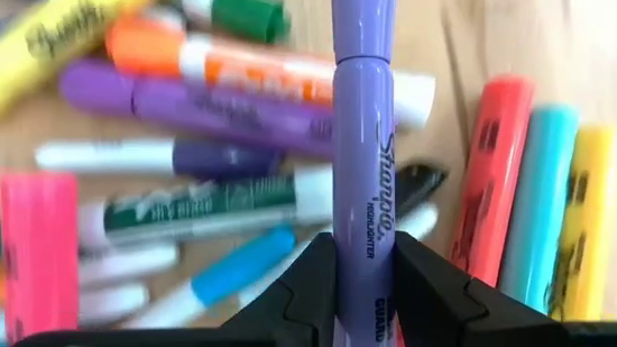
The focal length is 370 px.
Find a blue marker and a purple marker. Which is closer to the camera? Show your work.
Blue marker: pixel (540, 202), depth ≈ 12.9 cm
Purple marker: pixel (362, 8), depth ≈ 9.3 cm
Comparison: 9.3 < 12.9
Answer: purple marker
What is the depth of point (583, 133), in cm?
13.6
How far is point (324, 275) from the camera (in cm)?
7.7
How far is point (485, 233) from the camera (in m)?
0.127
